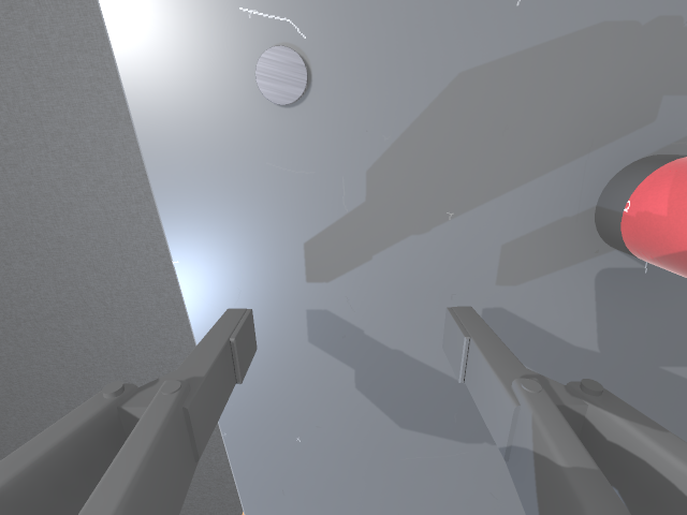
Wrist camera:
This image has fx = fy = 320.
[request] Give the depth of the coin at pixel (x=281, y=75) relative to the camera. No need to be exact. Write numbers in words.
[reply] Five inches.
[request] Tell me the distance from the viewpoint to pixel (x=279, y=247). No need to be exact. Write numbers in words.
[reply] Six inches.
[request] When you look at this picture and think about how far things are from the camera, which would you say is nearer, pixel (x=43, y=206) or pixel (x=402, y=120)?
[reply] Pixel (x=402, y=120).
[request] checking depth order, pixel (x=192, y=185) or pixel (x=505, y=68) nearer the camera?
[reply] Pixel (x=505, y=68).
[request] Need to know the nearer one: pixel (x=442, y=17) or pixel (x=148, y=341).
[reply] Pixel (x=442, y=17).
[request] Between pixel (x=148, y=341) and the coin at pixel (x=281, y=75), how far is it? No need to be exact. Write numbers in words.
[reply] Fifty-two inches.
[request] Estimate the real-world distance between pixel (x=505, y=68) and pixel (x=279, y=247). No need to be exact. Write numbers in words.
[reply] Five inches.
